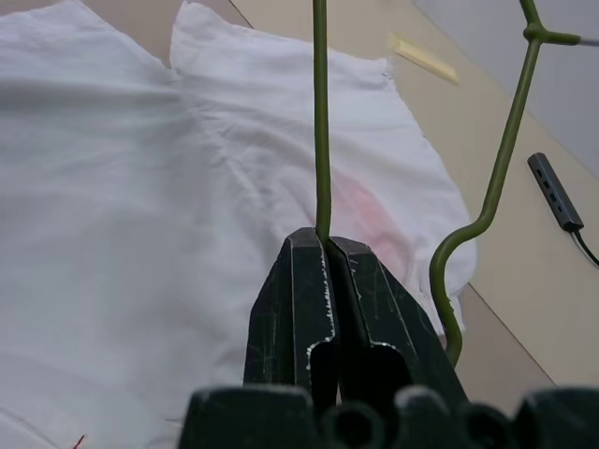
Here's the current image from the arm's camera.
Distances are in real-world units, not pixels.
Query: Report the point-to-point distance between pixel column 463, row 143 and pixel column 567, row 361. Tell me briefly.
Result: About 26.0 cm.
Query: If you measured from the camera, how much farther would pixel column 565, row 355 be than pixel column 120, row 230? Tell me briefly.
Result: Looks like 9.3 cm.
Query: Pixel column 463, row 143 vs pixel column 56, row 88: is the first one farther from the camera? (yes/no)
Result: Yes.
